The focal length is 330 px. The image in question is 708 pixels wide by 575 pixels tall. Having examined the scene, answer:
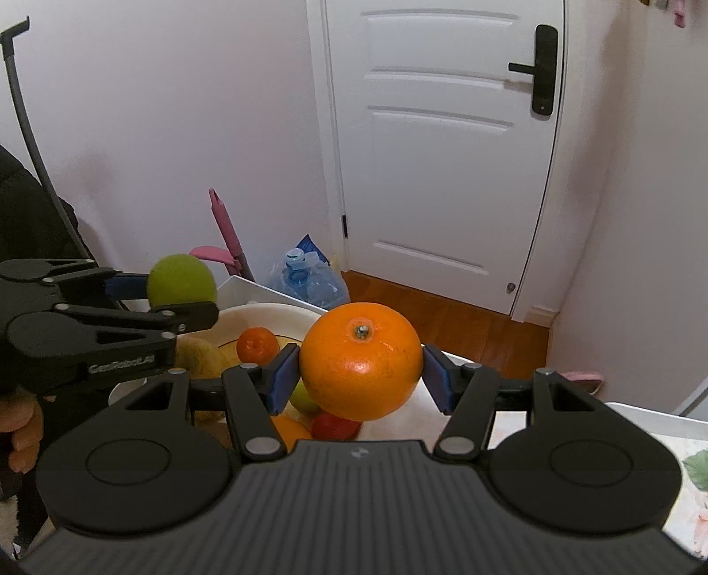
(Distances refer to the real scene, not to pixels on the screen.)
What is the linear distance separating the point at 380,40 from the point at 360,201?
63.6 centimetres

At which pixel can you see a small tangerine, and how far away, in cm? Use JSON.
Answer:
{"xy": [258, 344], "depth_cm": 27.0}

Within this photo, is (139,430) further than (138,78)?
No

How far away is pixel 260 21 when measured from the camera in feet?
2.38

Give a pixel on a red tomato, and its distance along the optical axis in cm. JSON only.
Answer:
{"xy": [334, 427], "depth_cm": 20.3}

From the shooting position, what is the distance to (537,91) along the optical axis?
72.7cm

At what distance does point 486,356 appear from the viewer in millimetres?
1165

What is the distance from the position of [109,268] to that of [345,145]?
110.8cm

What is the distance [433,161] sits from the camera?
1.05 meters

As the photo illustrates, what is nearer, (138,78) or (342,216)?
(138,78)

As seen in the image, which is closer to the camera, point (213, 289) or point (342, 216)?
point (213, 289)

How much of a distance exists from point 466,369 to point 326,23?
1.19 metres

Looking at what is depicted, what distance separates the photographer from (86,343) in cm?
9.9

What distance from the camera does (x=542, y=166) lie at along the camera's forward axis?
2.843 ft

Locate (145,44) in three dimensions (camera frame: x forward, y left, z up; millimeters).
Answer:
(474, 463, 498)

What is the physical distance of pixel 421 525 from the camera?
0.04 metres

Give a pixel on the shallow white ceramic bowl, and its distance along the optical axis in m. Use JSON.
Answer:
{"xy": [266, 312], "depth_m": 0.308}

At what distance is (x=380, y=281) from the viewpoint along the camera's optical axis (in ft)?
4.99

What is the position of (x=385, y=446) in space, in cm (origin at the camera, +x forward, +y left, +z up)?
(5.7, -0.5, -3.3)

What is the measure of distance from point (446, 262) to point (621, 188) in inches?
29.61
